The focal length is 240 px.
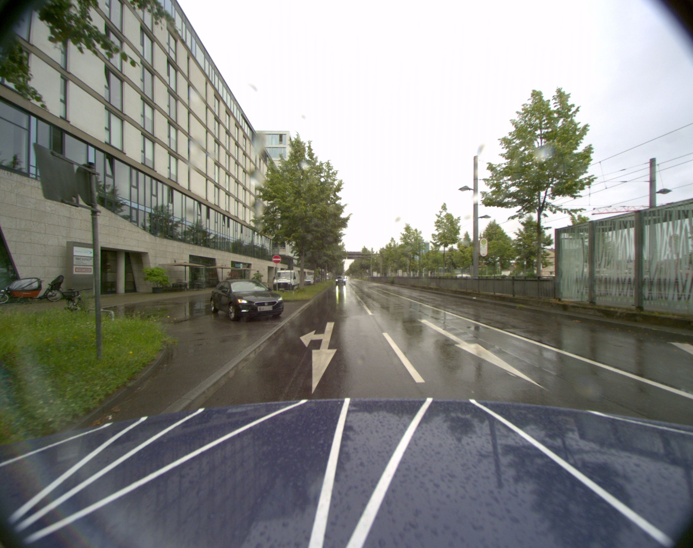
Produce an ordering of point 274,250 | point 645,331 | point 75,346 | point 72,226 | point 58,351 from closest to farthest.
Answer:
point 58,351 → point 75,346 → point 645,331 → point 72,226 → point 274,250

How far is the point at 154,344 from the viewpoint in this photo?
535 centimetres

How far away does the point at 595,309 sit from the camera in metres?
7.63

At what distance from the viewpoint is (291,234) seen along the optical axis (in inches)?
779

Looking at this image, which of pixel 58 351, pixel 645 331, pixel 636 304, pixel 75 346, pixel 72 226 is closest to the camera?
pixel 58 351

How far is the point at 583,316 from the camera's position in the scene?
7705 millimetres

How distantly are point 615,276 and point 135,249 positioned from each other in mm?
27376

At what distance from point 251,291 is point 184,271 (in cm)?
1976

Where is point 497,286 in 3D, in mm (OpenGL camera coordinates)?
(7609, -527, -12397)

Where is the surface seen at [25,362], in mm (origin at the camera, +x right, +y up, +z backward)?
(-5099, -1362, -3848)

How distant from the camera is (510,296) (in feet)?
37.3

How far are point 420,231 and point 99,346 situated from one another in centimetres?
2974

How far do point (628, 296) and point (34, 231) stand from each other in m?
25.4

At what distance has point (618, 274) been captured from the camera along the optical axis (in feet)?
22.6

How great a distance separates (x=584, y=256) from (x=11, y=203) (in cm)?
2560

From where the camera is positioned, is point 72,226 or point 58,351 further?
point 72,226

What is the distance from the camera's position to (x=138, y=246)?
19.4 metres

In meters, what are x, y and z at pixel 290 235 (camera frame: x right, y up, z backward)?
(-4.68, 3.33, -19.76)

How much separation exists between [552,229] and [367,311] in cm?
832

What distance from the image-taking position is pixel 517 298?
36.0 ft

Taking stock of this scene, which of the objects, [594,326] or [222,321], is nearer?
[594,326]

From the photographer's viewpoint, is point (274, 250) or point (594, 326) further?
point (274, 250)

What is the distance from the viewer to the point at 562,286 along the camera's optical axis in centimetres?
871
